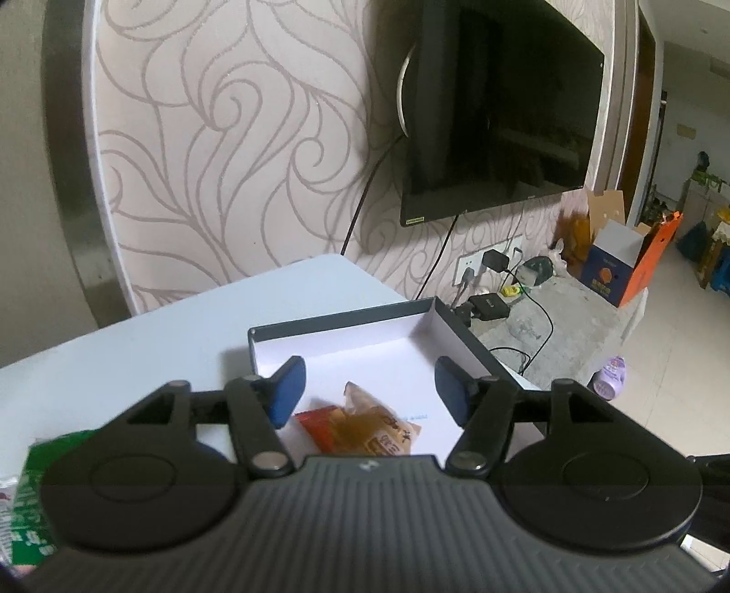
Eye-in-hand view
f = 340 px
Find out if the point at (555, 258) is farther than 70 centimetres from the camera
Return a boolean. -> True
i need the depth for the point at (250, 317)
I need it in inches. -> 13 inches
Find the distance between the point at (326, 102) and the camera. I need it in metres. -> 0.46 metres
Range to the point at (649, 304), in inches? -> 78 inches
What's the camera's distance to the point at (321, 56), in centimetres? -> 42 centimetres
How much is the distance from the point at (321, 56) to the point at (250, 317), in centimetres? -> 38 centimetres
